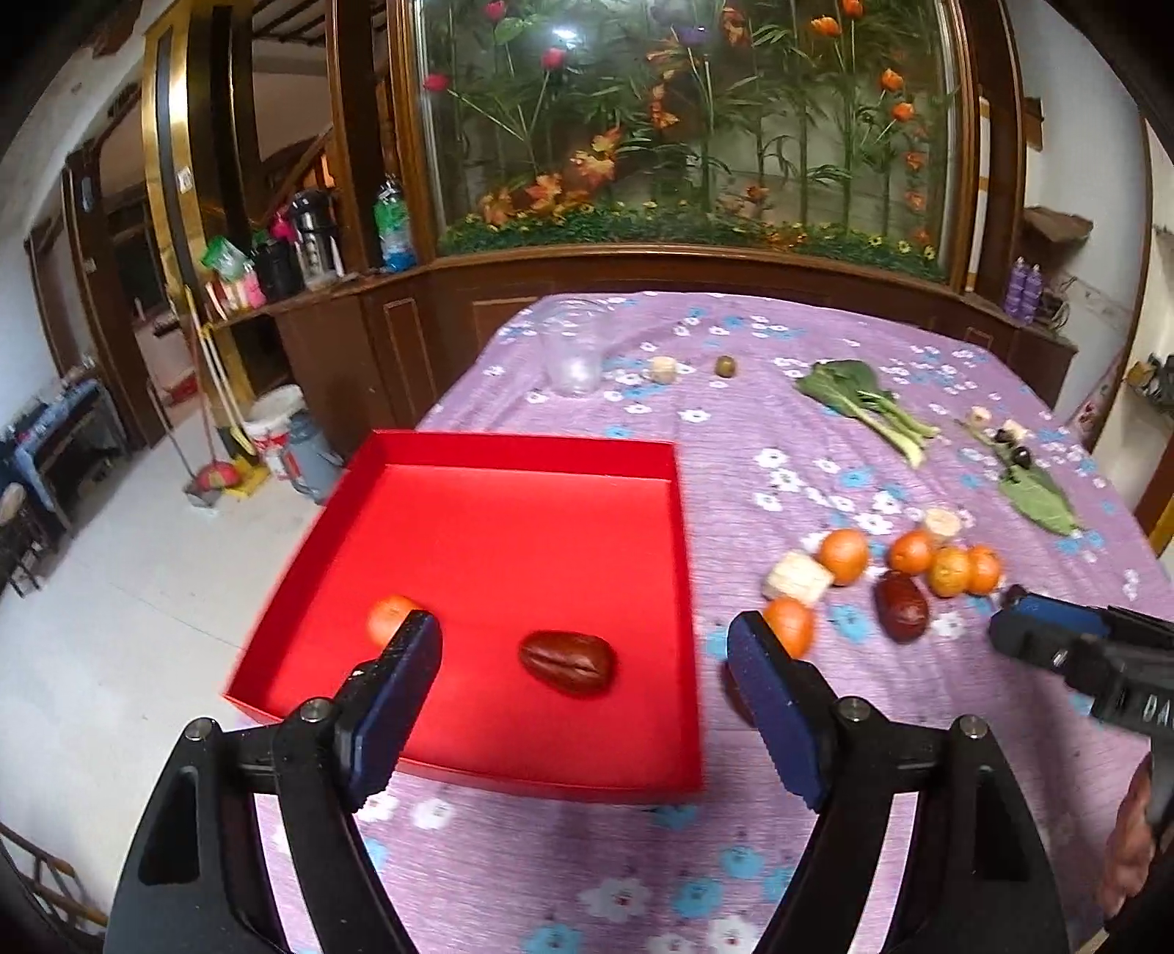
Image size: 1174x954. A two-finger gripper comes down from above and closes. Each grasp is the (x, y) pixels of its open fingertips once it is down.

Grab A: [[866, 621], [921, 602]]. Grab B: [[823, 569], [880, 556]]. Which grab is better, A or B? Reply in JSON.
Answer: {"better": "A", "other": "misses"}

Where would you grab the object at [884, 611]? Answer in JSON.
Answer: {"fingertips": [[858, 632], [940, 616]]}

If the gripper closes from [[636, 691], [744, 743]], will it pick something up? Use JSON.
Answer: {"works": true}

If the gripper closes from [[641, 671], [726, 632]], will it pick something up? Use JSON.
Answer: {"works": true}

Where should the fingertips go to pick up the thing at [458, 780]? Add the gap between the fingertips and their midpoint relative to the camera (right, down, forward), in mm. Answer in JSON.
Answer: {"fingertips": [[636, 670], [743, 752]], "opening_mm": 69, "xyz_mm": [49, 104, 194]}

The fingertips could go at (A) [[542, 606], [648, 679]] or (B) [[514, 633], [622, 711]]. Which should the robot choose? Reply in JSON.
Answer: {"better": "B", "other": "slips"}

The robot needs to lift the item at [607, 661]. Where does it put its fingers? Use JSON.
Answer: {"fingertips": [[552, 712], [578, 629]]}

